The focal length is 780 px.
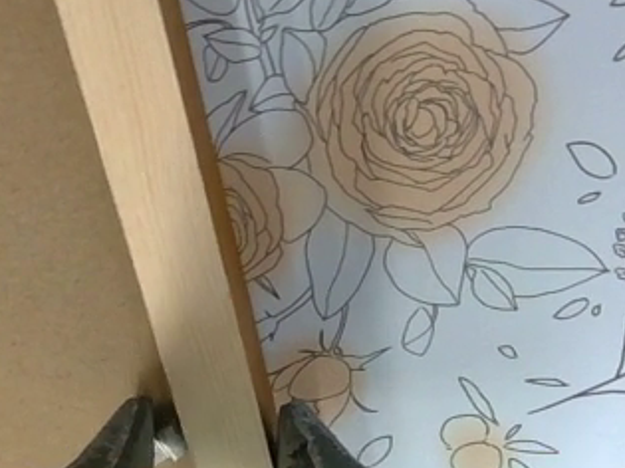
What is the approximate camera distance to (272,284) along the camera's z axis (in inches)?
5.91

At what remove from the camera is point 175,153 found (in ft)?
0.419

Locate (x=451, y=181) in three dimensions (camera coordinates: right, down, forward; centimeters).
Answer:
(2.4, -0.9, 14.5)

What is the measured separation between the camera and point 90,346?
14.9cm

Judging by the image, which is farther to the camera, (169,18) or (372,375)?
(372,375)

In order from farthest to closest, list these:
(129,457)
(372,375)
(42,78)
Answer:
(372,375)
(42,78)
(129,457)

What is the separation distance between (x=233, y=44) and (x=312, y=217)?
3.4 cm

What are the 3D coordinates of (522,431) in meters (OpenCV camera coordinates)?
(0.043, 0.041, 0.161)

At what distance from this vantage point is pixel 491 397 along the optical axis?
159 millimetres

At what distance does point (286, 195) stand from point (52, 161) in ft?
0.140

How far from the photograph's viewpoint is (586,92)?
14.1 cm

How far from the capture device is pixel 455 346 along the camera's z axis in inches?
6.10

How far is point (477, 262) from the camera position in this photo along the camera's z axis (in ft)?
0.491

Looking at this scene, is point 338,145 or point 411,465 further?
point 411,465

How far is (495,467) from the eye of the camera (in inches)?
6.47

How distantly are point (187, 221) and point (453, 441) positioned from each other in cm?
7.5

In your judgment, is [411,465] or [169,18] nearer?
[169,18]

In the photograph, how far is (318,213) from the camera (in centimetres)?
14.6

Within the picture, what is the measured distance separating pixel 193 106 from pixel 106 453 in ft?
0.193

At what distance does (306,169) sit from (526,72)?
0.040 metres

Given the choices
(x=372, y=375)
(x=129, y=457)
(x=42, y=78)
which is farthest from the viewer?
(x=372, y=375)

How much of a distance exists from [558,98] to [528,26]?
13 mm

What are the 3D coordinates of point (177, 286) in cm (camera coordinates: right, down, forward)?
(-2.3, 0.9, 13.4)
